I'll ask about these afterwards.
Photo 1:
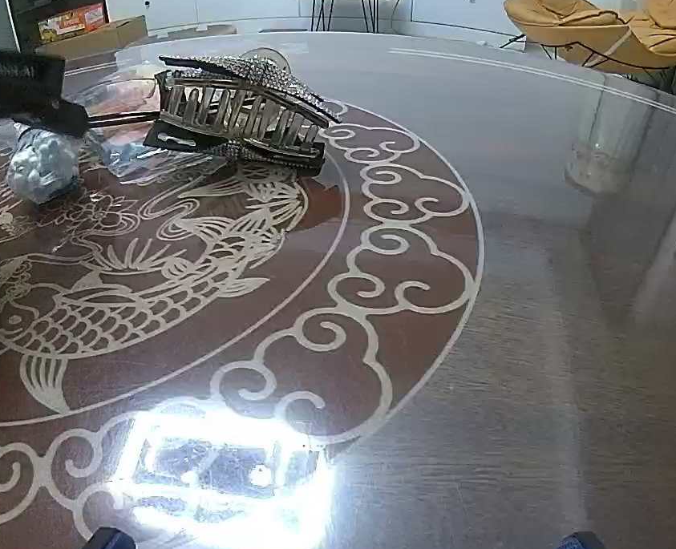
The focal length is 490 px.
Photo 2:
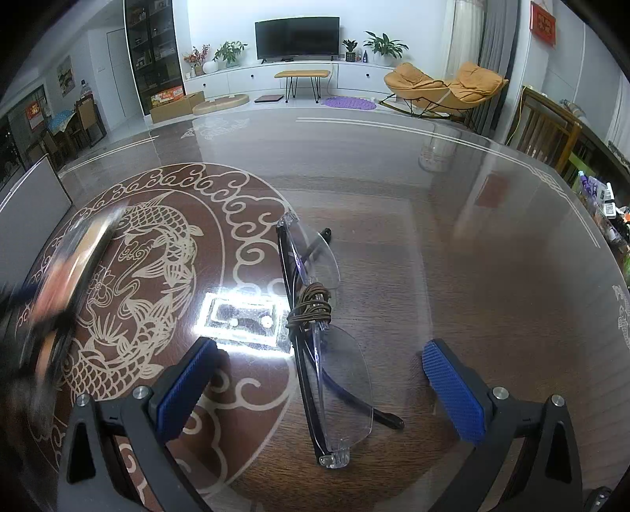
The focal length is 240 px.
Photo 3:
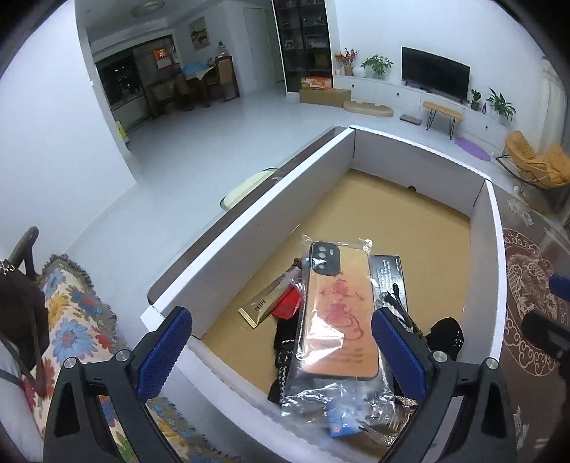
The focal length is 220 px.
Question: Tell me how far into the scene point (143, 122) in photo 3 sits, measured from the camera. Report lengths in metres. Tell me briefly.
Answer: 3.224 metres.

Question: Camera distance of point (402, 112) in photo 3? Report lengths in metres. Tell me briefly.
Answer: Maybe 1.996 metres.

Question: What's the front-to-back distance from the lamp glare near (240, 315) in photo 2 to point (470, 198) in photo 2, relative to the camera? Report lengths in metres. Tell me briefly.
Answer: Roughly 0.071 metres.

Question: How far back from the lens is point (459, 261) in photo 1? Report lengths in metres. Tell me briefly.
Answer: I'd estimate 0.173 metres.

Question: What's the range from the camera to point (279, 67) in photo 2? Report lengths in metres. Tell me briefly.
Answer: 1.789 metres from the camera.

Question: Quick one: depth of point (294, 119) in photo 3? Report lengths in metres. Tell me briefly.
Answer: Around 2.117 metres.

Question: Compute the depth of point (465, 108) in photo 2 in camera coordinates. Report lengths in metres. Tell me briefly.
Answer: 1.229 metres.

